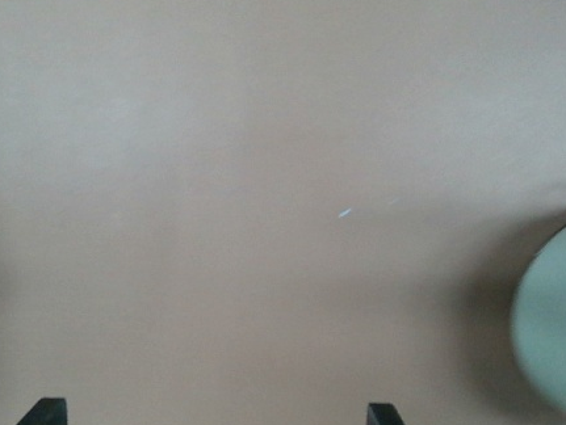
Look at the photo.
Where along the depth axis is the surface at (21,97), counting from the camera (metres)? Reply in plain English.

Depth: 0.552 m.

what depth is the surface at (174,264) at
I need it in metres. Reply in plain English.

It's roughly 0.578 m from the lens.

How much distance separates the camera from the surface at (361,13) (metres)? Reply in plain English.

0.561 m from the camera.

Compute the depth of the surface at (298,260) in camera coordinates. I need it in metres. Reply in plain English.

Somewhere near 0.584 m.

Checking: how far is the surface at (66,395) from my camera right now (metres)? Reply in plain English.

I'd estimate 0.588 m.

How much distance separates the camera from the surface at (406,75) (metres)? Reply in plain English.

Around 0.569 m.

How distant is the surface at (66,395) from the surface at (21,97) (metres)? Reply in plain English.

Around 0.353 m.

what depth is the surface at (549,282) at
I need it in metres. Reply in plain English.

Roughly 0.529 m from the viewpoint.

